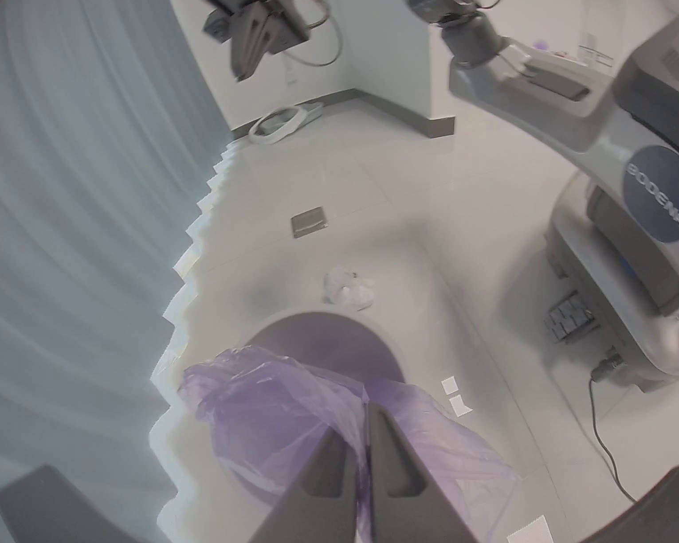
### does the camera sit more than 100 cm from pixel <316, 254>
nope

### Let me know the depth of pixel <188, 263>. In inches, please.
approximately 30.6 in

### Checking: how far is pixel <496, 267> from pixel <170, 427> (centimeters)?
approximately 92.6 cm

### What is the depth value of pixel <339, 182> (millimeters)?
approximately 857 mm

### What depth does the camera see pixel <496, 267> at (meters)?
approximately 0.482 m

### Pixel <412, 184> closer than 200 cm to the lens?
yep

